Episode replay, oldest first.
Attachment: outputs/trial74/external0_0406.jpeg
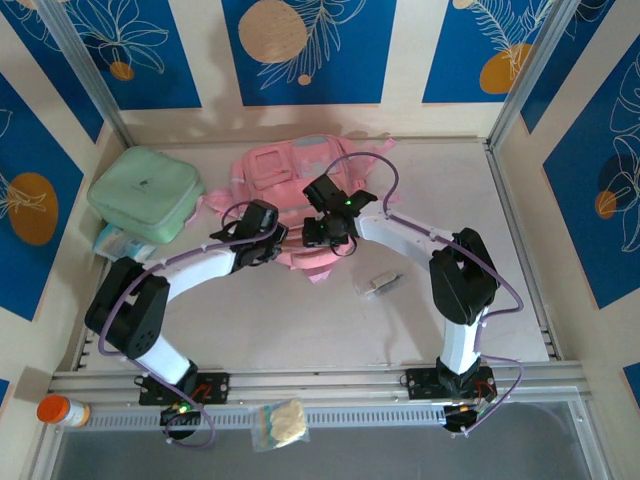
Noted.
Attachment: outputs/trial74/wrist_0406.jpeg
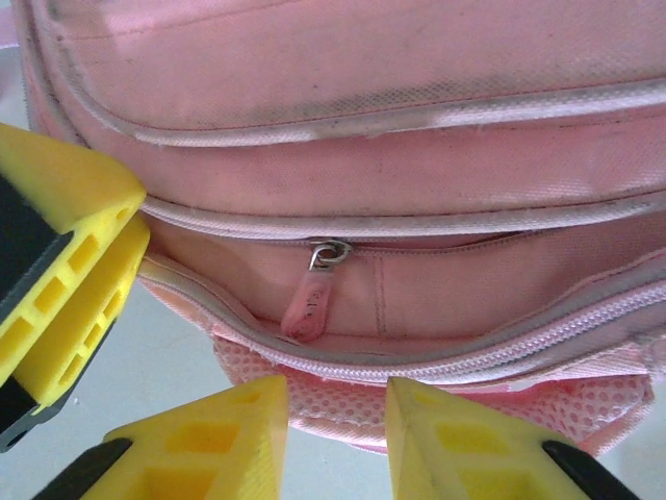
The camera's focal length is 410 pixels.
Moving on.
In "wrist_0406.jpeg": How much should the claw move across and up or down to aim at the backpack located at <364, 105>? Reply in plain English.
To center the backpack located at <364, 105> on the tool axis, the gripper moves 1 cm to the right and 6 cm up.
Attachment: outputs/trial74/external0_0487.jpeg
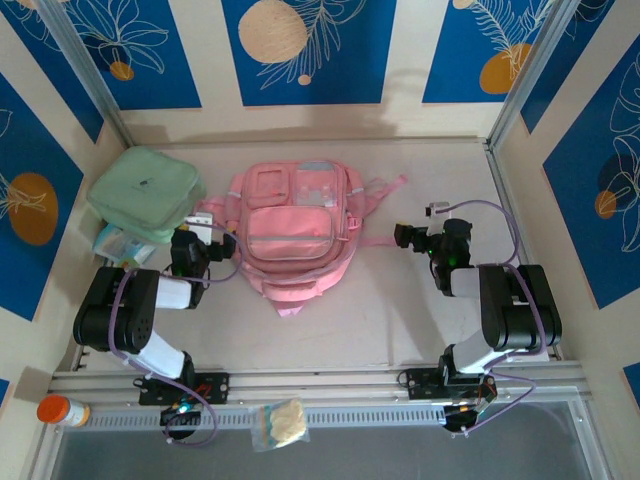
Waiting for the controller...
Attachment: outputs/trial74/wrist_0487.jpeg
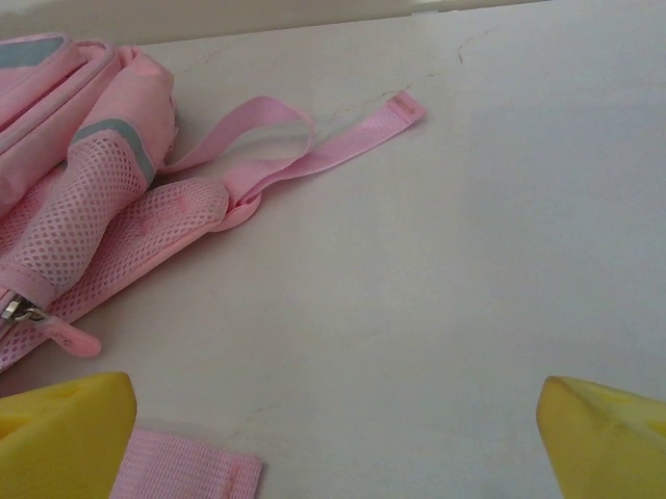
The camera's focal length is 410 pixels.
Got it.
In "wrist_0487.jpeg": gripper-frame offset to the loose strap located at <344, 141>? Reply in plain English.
In the tool frame, the loose strap located at <344, 141> is offset from the fingertips by 1 cm to the right, 2 cm up and 20 cm forward.
